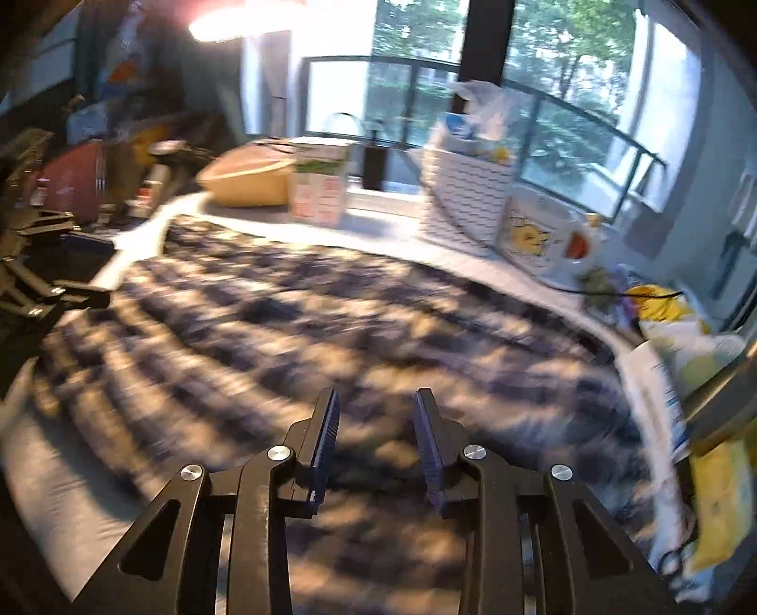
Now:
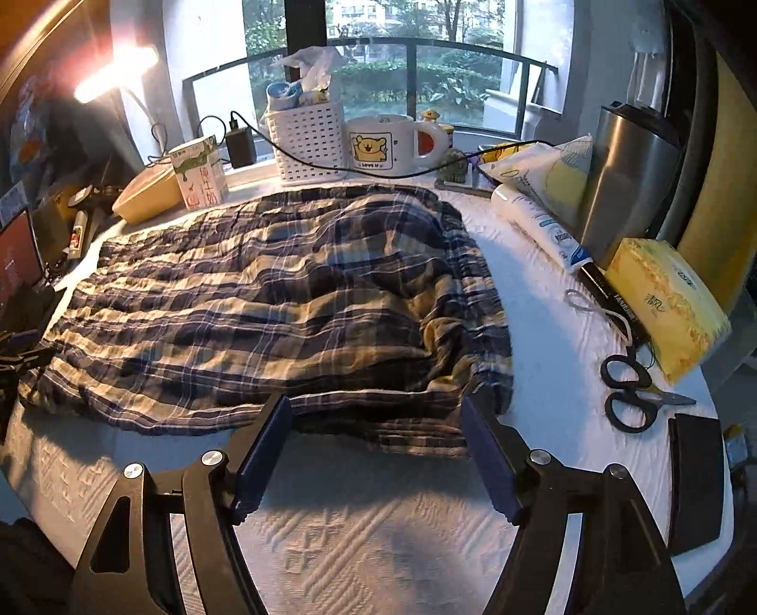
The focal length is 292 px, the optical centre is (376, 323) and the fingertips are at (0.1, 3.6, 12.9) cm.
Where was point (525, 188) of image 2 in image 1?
[667, 356]
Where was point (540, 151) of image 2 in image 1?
[697, 333]
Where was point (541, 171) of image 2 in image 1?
[691, 353]
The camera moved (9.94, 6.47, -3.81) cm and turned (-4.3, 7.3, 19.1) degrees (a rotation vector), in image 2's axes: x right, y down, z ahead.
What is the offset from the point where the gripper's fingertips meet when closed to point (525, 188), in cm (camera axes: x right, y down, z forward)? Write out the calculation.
In image 1: (667, 356)
Lens distortion: too large to triangulate
Depth ≈ 23.8 cm
Right of the camera ≈ 14.6 cm
Down from the camera ≈ -13.3 cm
Offset = (right, down, depth) − fingertips = (14.6, -13.3, 23.8) − (0.1, 3.6, 12.9) = (14.5, -16.9, 10.9) cm
Would closing now pinch that exact spot? no
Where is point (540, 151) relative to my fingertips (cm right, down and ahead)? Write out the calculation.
In image 1: (697, 333)
Lens distortion: too large to triangulate
Depth ≈ 20.1 cm
Right of the camera ≈ 14.9 cm
Down from the camera ≈ -15.7 cm
Offset = (right, down, depth) − fingertips = (14.9, -15.7, 20.1) − (0.1, 3.6, 12.9) = (14.8, -19.3, 7.2) cm
Would closing now pinch that exact spot? no
